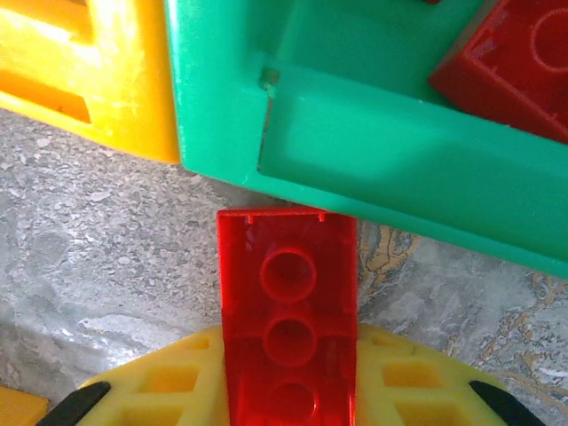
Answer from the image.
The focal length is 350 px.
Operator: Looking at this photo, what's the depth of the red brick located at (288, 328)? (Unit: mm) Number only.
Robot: 80
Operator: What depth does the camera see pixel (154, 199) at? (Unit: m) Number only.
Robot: 0.103
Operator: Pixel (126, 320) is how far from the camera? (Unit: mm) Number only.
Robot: 106
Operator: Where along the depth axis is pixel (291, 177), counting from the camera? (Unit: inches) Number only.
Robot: 2.6
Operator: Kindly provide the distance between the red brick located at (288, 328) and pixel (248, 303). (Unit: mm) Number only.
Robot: 11
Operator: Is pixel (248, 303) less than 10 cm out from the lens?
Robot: Yes.
